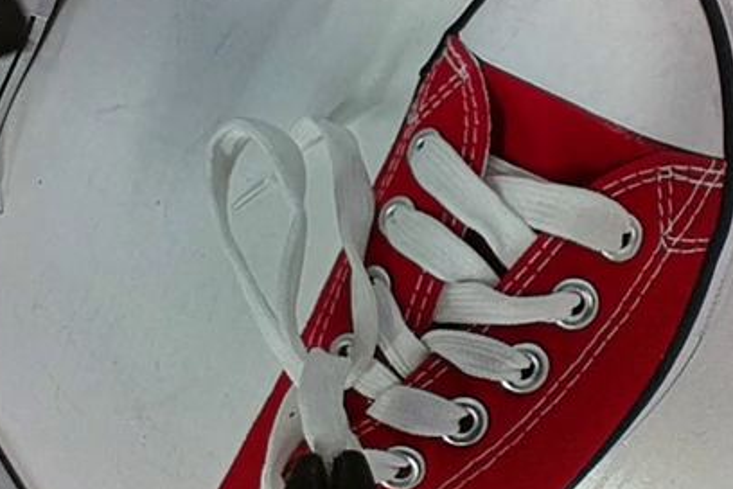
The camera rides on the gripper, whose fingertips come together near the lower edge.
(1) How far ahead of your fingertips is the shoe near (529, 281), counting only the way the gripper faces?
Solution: 0.034 m in the pointing direction.
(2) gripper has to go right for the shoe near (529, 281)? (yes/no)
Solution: Yes.
